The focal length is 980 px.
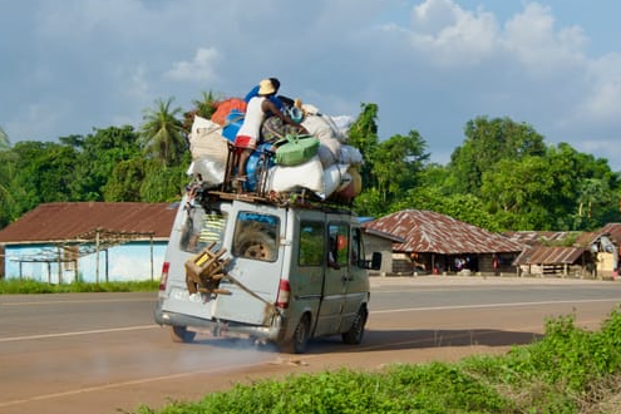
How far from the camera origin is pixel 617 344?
11.7 meters

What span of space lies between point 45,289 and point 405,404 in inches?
834

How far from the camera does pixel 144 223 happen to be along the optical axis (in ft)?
163

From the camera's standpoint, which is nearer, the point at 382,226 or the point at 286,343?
the point at 286,343

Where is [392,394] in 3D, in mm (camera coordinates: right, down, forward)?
(743, 1709, 8959)

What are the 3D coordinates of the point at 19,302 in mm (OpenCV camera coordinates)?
(-6447, 2126, 21724)

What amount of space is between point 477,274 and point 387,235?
9701 millimetres

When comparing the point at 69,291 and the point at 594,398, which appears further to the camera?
the point at 69,291

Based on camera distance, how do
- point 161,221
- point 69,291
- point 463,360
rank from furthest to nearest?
point 161,221, point 69,291, point 463,360

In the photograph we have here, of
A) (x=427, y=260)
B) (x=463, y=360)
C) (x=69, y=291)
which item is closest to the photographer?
(x=463, y=360)

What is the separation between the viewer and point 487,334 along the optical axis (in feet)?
62.4

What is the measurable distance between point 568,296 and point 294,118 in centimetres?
2625

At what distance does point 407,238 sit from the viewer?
2600 inches

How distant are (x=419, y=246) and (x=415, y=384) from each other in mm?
55146

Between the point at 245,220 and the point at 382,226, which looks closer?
the point at 245,220

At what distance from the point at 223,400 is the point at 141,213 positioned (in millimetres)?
45381

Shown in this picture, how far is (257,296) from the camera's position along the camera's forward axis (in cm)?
1295

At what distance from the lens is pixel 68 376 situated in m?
10.9

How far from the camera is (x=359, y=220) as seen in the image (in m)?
15.7

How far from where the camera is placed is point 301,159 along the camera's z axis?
42.8ft

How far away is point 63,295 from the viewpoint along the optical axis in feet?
86.5

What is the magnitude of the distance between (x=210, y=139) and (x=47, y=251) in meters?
34.6

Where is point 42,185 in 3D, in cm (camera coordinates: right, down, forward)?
(-2073, -170, 7569)
